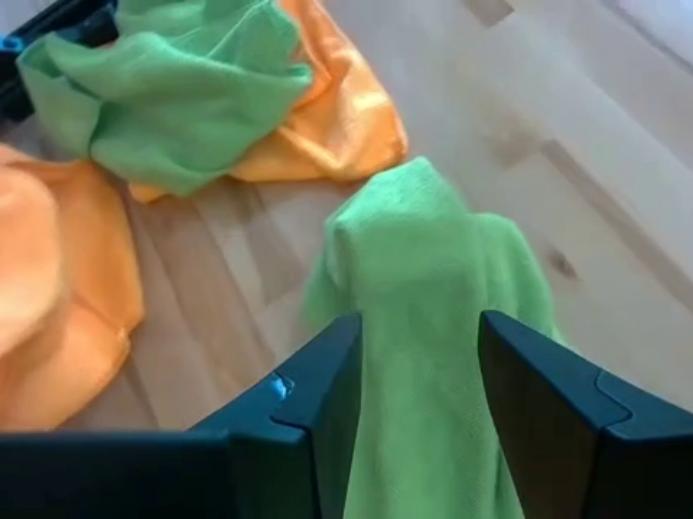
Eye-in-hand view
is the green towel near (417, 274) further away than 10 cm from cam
yep
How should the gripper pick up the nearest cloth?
Close the jaws gently on a raised fold of the fabric and lift slowly so it doesn't slip out.
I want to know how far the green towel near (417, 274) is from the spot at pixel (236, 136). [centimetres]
15.9 cm
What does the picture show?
Black gripper jaws are over a green cloth on a wooden surface, with more green and orange cloths lying nearby.
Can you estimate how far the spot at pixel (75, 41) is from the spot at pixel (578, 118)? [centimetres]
40.9 cm
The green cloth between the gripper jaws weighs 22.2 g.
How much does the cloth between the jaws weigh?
22.2 g
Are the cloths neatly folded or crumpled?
The cloths are lying crumpled and loosely bunched, not neatly folded.
